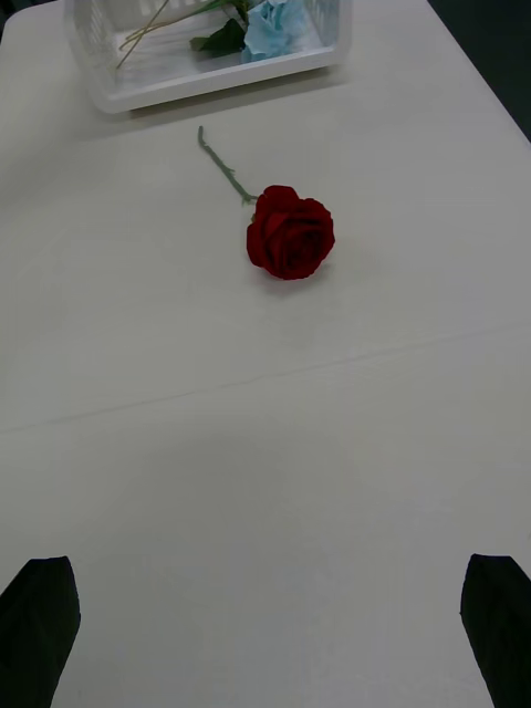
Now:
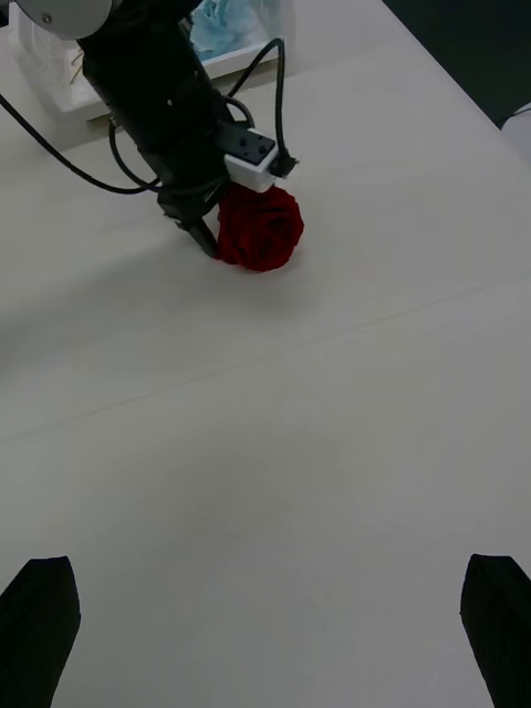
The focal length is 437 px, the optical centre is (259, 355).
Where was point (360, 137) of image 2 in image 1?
[404, 158]
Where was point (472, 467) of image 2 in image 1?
[487, 509]
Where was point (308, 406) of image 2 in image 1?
[329, 428]
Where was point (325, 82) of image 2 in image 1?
[374, 96]
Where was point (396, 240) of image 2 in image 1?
[432, 269]
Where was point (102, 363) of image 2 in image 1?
[127, 360]
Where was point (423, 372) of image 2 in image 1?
[446, 407]
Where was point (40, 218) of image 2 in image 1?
[75, 204]
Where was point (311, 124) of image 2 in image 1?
[356, 139]
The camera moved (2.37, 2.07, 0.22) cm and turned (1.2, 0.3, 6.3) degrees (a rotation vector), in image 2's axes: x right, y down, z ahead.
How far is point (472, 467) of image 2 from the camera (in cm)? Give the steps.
Match in image 1: (487, 509)
Lens distortion: small
With the camera's turn undone = (487, 509) rotated by (-1.2, -0.3, -6.3) degrees = (502, 493)
Shift in x = 502 - 472 = 30 px
Pixels from centre = 502 - 259 = 243 px
Depth = (focal length * move right - pixels from centre * move ahead) / shift = (437 * 2.37 - 243 * 0.22) / 30 = (1035.69 - 53.46) / 30 = 982.23 / 30 = 32.7 cm
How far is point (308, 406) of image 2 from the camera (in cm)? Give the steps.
Match in image 1: (329, 428)
Lens distortion: small
With the camera's turn undone = (329, 428) rotated by (-1.2, -0.3, -6.3) degrees = (335, 429)
Shift in x = 335 - 308 = 27 px
Pixels from centre = 335 - 259 = 76 px
Depth = (focal length * move right - pixels from centre * move ahead) / shift = (437 * 2.37 - 76 * 0.22) / 27 = (1035.69 - 16.72) / 27 = 1018.97 / 27 = 37.7 cm
